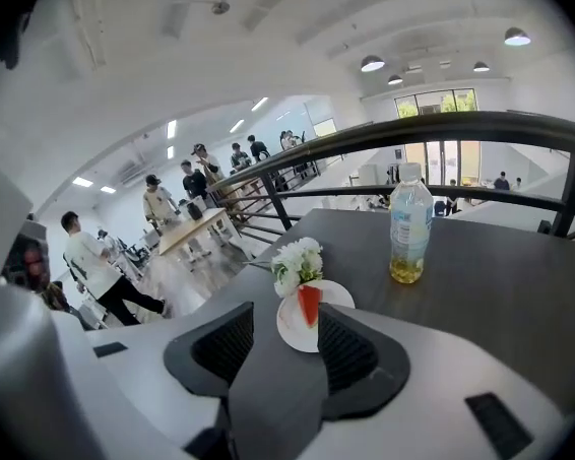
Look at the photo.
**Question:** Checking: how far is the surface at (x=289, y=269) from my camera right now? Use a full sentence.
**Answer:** The surface at (x=289, y=269) is at a depth of 12.7 inches.

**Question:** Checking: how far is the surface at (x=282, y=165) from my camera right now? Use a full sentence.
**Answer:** The surface at (x=282, y=165) is at a depth of 30.1 inches.

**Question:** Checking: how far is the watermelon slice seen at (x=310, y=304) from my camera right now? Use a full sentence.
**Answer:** The watermelon slice seen at (x=310, y=304) is at a depth of 10.5 inches.

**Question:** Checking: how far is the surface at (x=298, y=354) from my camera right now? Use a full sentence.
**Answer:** The surface at (x=298, y=354) is at a depth of 8.6 inches.

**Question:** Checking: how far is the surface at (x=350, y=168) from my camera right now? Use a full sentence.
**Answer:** The surface at (x=350, y=168) is at a depth of 165.2 inches.

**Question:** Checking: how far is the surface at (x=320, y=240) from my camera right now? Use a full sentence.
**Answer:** The surface at (x=320, y=240) is at a depth of 18.4 inches.

